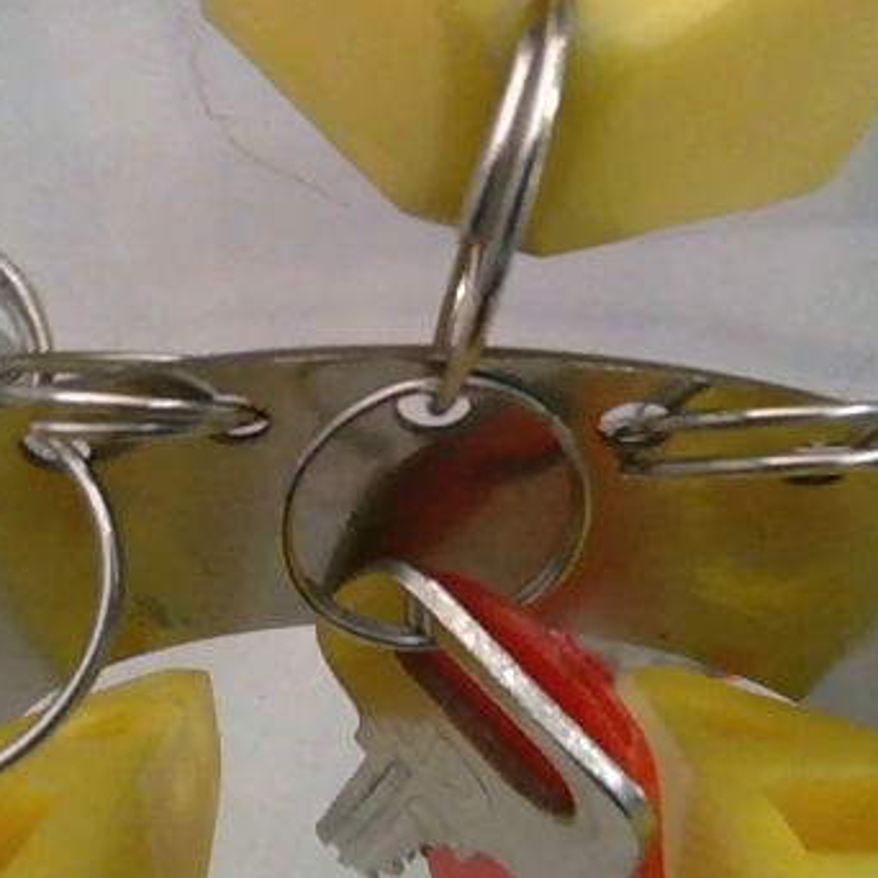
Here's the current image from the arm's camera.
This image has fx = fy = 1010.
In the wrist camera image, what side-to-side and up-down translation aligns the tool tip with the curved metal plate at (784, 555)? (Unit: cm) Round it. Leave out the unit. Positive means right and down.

3, -1

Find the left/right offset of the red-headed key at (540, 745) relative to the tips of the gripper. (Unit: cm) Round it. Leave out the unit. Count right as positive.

1

